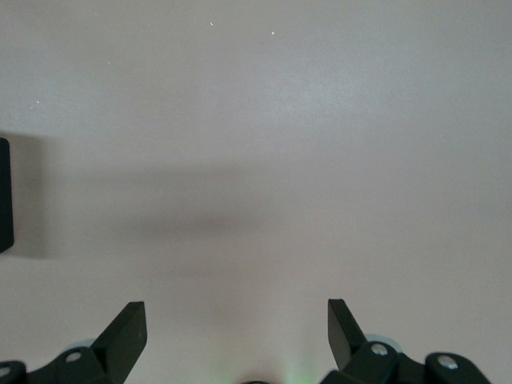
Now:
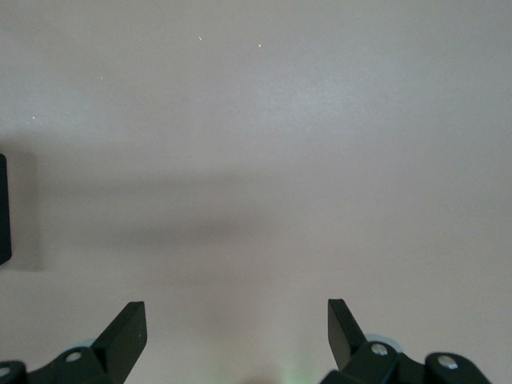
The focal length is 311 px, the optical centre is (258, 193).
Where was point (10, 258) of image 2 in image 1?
[11, 245]
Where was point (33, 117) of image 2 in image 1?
[37, 101]
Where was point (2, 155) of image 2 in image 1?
[5, 140]
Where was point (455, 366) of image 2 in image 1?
on the gripper
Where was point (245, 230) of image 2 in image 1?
[252, 223]
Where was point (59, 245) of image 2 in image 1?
[62, 233]
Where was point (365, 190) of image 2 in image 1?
[375, 185]
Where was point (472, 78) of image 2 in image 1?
[491, 73]
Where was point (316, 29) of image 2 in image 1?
[332, 17]
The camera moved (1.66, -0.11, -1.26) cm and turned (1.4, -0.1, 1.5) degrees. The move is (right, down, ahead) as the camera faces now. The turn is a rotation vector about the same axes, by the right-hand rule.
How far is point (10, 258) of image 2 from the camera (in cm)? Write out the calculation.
In image 1: (11, 245)
Lens distortion: small
Corrected for the turn = (11, 245) rotated by (-1.4, 0.1, -1.5) degrees = (12, 259)
Disparity in x = 12 - 10 = 2 px, too small to triangulate
Estimated depth ≈ 63.8 cm
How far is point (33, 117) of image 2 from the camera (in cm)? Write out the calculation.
In image 1: (37, 101)
Lens distortion: small
Corrected for the turn = (37, 101) rotated by (-1.4, 0.1, -1.5) degrees = (37, 115)
Disparity in x = 37 - 33 = 4 px, too small to triangulate
Estimated depth ≈ 59.3 cm
